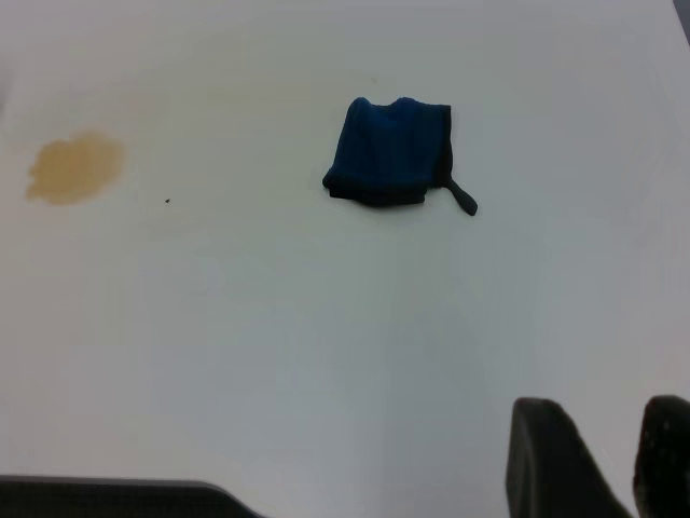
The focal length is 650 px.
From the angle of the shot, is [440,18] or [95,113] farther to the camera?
[440,18]

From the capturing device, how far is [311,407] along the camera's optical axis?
1.591ft

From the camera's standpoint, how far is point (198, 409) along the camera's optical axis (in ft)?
1.591

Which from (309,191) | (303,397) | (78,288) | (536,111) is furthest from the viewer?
(536,111)

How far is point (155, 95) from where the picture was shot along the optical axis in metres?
0.658

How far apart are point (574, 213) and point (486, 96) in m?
0.157

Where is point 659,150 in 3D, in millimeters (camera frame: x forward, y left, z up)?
(618, -299, 107)

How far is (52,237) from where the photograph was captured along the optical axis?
567 millimetres

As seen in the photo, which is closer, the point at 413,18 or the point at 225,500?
the point at 225,500

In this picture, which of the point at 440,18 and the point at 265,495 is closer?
the point at 265,495

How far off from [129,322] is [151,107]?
238 mm

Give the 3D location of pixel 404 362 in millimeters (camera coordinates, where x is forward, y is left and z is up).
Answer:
(504, -50, -75)

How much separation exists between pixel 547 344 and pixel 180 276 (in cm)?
30.0

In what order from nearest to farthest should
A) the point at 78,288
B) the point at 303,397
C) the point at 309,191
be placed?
the point at 303,397, the point at 78,288, the point at 309,191

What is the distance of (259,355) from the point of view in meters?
0.507

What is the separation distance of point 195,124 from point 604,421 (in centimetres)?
44.3

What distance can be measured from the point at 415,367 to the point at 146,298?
0.224 m

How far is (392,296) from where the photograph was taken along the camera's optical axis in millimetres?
535

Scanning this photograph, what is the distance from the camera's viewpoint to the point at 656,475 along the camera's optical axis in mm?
124

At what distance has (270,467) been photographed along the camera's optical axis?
462mm

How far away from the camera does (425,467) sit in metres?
0.461

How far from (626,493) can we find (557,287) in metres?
0.164

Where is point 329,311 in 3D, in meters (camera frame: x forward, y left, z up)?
(0.528, 0.008, -0.038)
